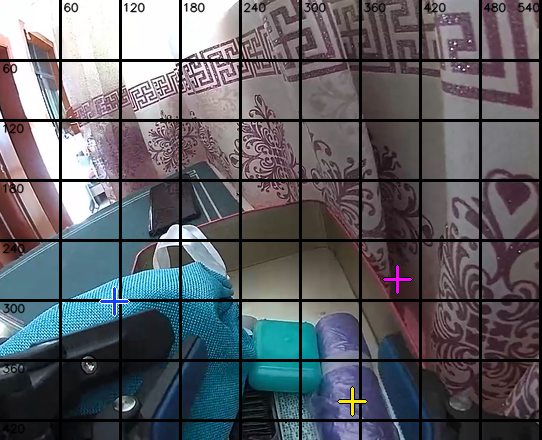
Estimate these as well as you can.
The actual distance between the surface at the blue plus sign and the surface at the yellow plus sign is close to 4.5 inches.
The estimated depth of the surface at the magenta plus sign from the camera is 9.1 inches.
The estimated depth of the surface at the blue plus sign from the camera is 4.3 inches.
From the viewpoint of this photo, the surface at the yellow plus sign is 5.0 inches away.
